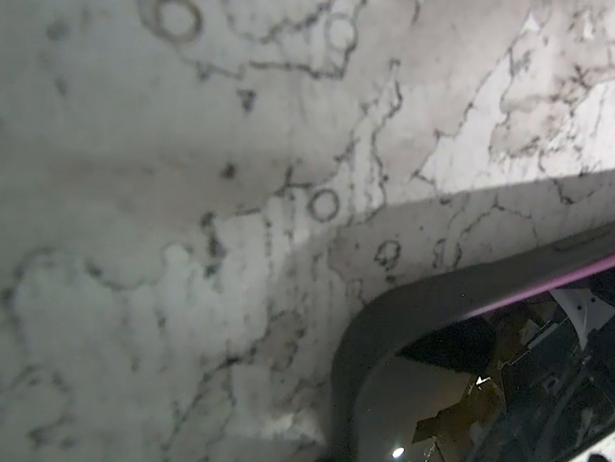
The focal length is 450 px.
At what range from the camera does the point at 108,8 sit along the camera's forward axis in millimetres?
61

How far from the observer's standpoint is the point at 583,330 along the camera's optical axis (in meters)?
0.095

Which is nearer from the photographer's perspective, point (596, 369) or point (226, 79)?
point (226, 79)

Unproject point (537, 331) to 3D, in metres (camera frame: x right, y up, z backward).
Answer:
(0.050, -0.021, -0.090)

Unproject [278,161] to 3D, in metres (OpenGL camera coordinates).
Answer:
(-0.003, 0.010, -0.072)

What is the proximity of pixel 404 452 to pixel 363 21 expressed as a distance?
0.076 m

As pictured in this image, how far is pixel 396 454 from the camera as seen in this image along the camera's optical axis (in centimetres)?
9.0

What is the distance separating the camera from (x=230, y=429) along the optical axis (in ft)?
0.289

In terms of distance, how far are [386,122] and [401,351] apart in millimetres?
38

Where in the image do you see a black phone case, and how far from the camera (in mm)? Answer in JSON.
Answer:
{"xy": [349, 370], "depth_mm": 84}

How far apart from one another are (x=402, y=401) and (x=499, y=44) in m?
0.065

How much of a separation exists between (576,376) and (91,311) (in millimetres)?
102

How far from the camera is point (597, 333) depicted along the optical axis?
0.320ft

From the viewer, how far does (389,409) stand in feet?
0.280

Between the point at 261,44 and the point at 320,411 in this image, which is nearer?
the point at 261,44

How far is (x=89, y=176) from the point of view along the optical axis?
0.067m

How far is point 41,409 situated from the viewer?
76 mm
